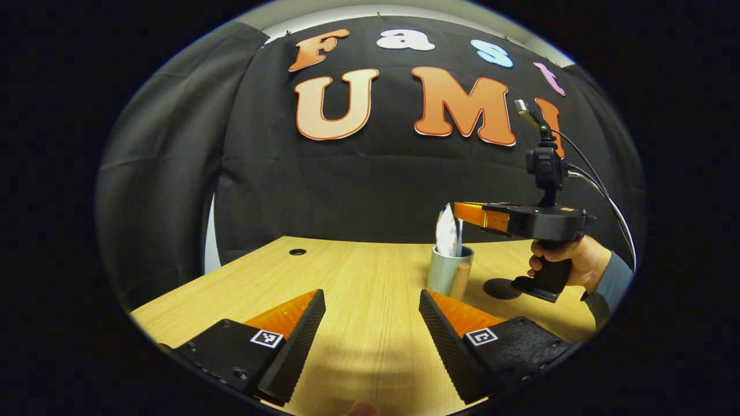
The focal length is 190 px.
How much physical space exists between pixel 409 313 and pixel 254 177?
28.82 inches

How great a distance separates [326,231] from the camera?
0.669 meters

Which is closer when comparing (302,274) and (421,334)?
(421,334)

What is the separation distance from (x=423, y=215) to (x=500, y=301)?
0.414 meters

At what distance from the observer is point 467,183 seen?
0.571 metres

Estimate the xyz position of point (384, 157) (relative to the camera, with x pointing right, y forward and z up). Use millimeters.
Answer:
(49, 583, 200)

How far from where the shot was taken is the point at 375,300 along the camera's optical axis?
1.065 feet

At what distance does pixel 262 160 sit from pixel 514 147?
39.06 inches

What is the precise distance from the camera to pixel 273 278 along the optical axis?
383 mm

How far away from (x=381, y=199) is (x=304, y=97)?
21.00 inches

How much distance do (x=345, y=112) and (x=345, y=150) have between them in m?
0.157

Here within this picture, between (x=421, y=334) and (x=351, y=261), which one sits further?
(x=351, y=261)

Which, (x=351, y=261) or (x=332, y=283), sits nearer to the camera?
(x=332, y=283)

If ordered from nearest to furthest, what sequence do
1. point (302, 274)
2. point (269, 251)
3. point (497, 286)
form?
1. point (497, 286)
2. point (302, 274)
3. point (269, 251)

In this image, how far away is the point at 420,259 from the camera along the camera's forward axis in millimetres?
518

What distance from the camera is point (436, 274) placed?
0.330 m

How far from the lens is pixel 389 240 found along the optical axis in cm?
65.2

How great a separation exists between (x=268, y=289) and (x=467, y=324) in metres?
0.395

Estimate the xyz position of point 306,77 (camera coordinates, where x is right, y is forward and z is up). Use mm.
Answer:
(-254, 524, 610)

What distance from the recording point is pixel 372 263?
0.501 metres

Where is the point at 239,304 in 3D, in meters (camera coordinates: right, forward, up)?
(-0.258, 0.253, -0.210)

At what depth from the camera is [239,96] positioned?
1.842 ft

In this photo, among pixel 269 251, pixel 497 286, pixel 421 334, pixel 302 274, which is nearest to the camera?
pixel 421 334
